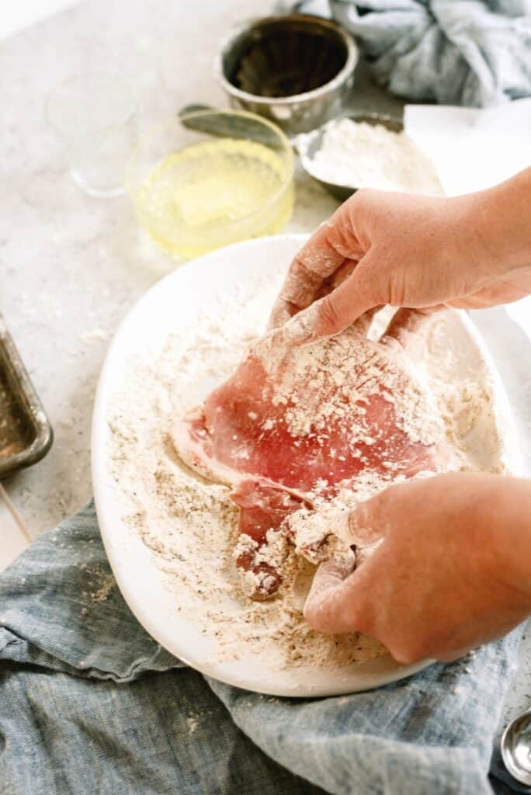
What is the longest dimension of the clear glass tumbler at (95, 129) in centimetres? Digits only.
9.4
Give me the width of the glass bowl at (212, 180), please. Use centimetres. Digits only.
12.2
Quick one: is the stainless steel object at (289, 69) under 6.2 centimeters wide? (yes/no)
no
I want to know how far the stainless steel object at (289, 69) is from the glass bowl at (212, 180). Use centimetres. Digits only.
11.9
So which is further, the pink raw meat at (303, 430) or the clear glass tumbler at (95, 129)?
clear glass tumbler
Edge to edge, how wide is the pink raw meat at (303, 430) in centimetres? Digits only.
12.9
